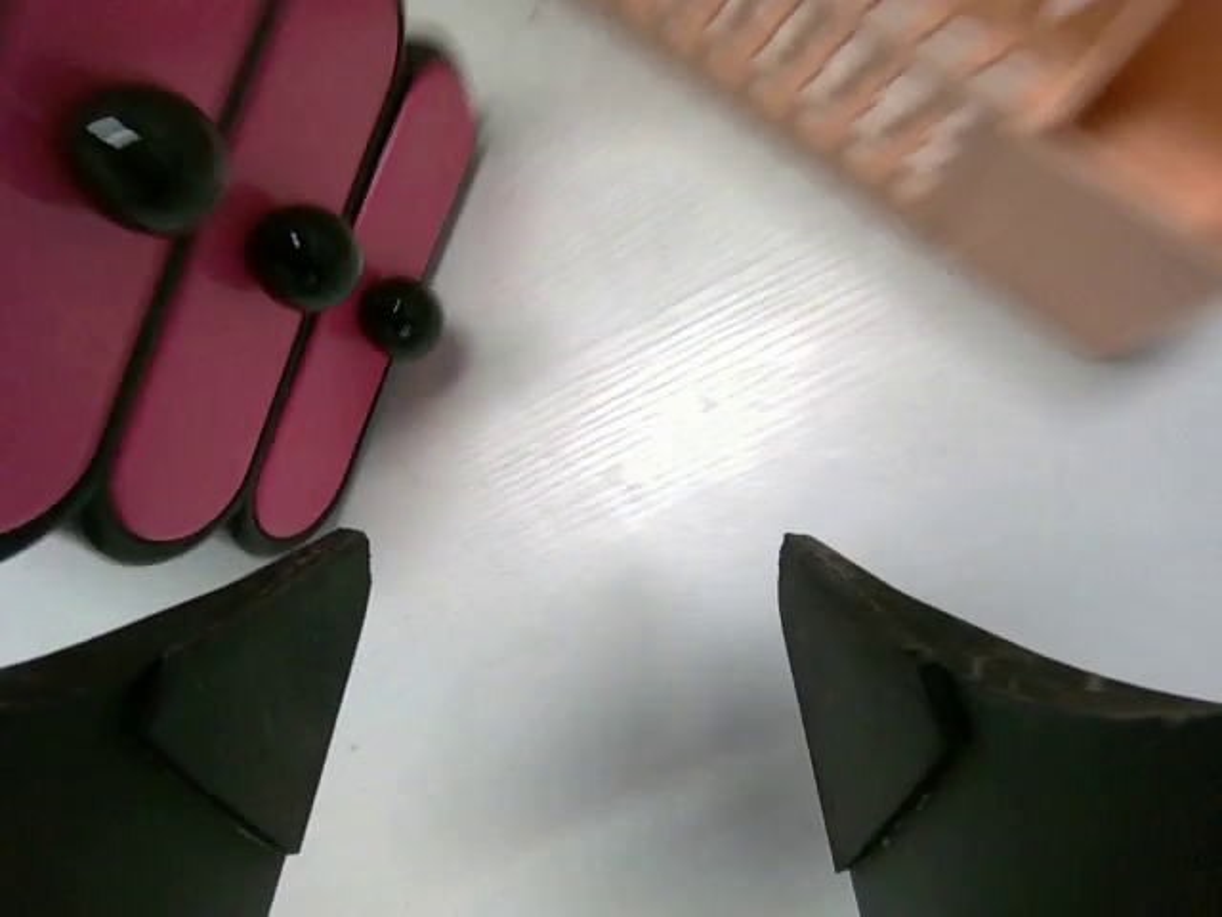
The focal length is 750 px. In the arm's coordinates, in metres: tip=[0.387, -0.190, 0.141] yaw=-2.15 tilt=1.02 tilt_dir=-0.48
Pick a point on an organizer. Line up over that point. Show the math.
Organizer: pixel (1041, 134)
Spot straight below the gripper: (643, 555)
Error right in the picture ≈ 0.109 m
Error up in the picture ≈ 0.101 m
Picture right, in the arm's axes = (cos(yaw), sin(yaw)) = (cos(-2.15), sin(-2.15)) = (-0.547, -0.837)
Picture up, in the arm's axes = (-sin(yaw), cos(yaw)) = (0.837, -0.547)
Move = error right * picture right + error up * picture up = 0.109 * (-0.547, -0.837) + 0.101 * (0.837, -0.547) = (0.025, -0.146) m
New position = tip + move = (0.387, -0.190) + (0.025, -0.146) = (0.412, -0.336) m
Distance to move = sqrt(0.025^2 + (-0.146)^2) = 0.148 m
Already lined up (within 0.02 m)? 0.148 >= 0.02, so no
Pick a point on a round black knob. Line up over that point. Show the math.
Round black knob: pixel (146, 153)
Spot straight below the gripper: (643, 555)
Error right in the picture ≈ -0.078 m
Error up in the picture ≈ 0.076 m
Picture right, in the arm's axes = (cos(yaw), sin(yaw)) = (cos(-2.15), sin(-2.15)) = (-0.547, -0.837)
Picture up, in the arm's axes = (-sin(yaw), cos(yaw)) = (0.837, -0.547)
Move = error right * picture right + error up * picture up = -0.078 * (-0.547, -0.837) + 0.076 * (0.837, -0.547) = (0.106, 0.024) m
New position = tip + move = (0.387, -0.190) + (0.106, 0.024) = (0.493, -0.166) m
Distance to move = sqrt(0.106^2 + 0.024^2) = 0.109 m
Already lined up (within 0.02 m)? 0.109 >= 0.02, so no
